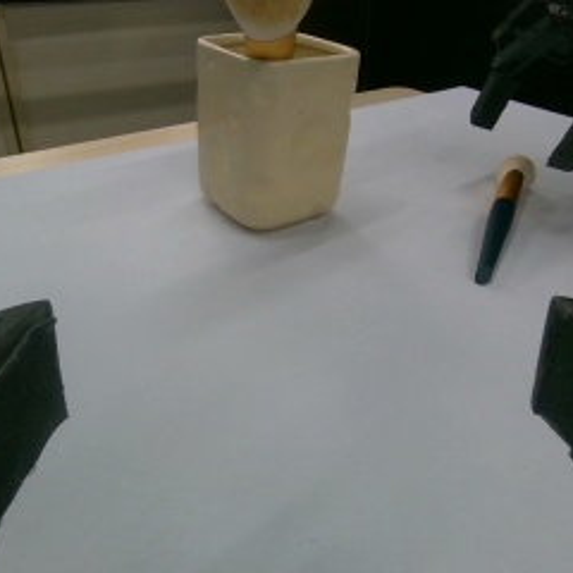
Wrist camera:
| the cream square cup at pixel (273,103) span across | 9.5cm |
| the cream square cup at pixel (273,103) z-depth | 29.1cm |
